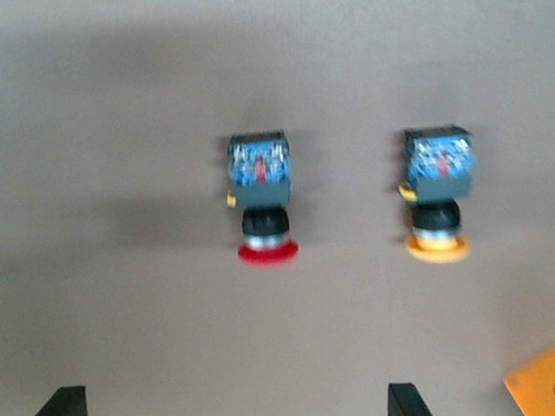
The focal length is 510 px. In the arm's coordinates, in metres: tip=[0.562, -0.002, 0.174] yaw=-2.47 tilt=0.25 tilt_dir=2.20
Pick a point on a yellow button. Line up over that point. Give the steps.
Yellow button: at (436, 186)
Going straight down, the gripper lands at: (251, 221)
Offset right in the image ≈ 0.107 m
Offset up in the image ≈ 0.020 m
Image right, in the arm's axes = (cos(yaw), sin(yaw)) = (cos(-2.47), sin(-2.47)) = (-0.783, -0.622)
Image up, in the arm's axes = (-sin(yaw), cos(yaw)) = (0.622, -0.783)
Move = offset right * image right + offset up * image up = 0.107 * (-0.783, -0.622) + 0.020 * (0.622, -0.783) = (-0.071, -0.082) m
Target = tip + move = (0.562, -0.002) + (-0.071, -0.082) = (0.491, -0.084) m
Distance to move = sqrt((-0.071)^2 + (-0.082)^2) = 0.108 m
Already lined up (within 0.02 m)? 0.108 >= 0.02, so no
